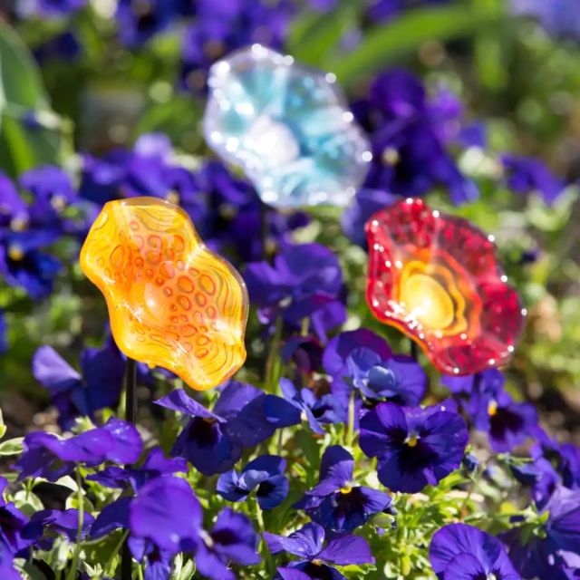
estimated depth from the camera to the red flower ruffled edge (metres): 0.76
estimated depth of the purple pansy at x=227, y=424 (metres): 0.69
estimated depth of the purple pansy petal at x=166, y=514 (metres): 0.59
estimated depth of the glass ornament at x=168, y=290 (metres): 0.68
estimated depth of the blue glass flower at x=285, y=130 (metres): 0.85
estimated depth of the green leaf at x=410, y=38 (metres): 1.17
